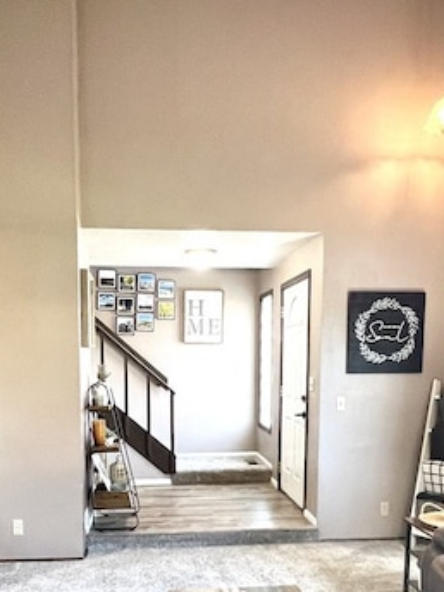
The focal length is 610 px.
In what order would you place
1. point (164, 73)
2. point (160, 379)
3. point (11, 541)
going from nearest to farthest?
point (11, 541)
point (164, 73)
point (160, 379)

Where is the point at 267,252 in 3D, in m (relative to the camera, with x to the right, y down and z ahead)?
(0.39, -0.32, 5.67)

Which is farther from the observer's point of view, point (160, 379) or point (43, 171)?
point (160, 379)

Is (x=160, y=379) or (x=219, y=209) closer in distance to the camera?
(x=219, y=209)

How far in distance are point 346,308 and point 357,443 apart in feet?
3.50

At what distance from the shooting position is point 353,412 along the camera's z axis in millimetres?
4831

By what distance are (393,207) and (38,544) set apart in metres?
3.71

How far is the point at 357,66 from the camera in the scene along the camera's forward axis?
16.5ft

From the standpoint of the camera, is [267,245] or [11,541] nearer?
[11,541]

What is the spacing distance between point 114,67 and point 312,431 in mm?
3131

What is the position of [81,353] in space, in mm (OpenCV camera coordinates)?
(-1056, 469, 4545)

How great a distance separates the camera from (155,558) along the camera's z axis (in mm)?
4182

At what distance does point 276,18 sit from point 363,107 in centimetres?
90

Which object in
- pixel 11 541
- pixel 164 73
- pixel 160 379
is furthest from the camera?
pixel 160 379

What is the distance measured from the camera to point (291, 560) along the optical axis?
4.18 meters

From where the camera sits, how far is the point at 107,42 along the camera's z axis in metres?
4.82

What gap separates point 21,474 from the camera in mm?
4196

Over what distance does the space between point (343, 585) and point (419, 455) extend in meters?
1.51

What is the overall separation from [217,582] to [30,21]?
13.0ft

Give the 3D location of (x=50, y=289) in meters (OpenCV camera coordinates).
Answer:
(-1.21, 0.00, 4.37)

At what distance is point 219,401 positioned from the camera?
767 centimetres

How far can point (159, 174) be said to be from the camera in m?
4.80

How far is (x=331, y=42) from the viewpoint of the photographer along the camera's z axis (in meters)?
5.03
